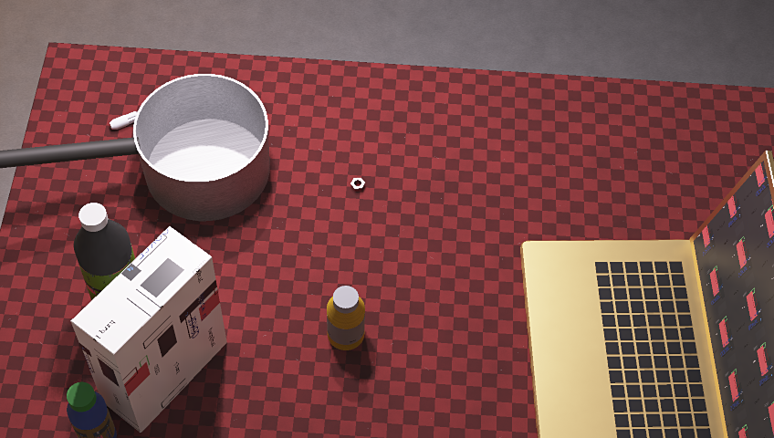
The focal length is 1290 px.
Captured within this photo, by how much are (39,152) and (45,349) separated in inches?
9.45

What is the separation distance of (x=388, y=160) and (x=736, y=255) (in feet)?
1.55

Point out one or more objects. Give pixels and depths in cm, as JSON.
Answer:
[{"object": "box", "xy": [152, 328], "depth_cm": 137.8}, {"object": "plug", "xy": [122, 120], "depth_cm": 173.4}]

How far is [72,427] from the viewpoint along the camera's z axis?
151.1 centimetres

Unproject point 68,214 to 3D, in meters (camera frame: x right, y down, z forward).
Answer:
(-0.412, -0.005, 1.668)

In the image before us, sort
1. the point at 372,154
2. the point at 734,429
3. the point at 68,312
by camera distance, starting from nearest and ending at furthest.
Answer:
the point at 734,429 < the point at 68,312 < the point at 372,154

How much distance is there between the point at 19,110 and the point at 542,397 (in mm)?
1748

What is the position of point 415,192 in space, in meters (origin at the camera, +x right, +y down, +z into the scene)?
(0.038, -0.036, 1.701)

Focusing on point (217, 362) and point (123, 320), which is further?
point (217, 362)

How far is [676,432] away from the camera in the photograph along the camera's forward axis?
151.4cm

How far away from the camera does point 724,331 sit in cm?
154.1

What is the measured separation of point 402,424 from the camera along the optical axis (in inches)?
59.99

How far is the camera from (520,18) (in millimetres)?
3069

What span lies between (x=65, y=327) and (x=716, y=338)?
0.80m

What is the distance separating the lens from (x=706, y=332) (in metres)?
1.58

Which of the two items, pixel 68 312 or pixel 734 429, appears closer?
pixel 734 429

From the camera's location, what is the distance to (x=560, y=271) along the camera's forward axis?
1628 mm

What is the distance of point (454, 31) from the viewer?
3042 mm
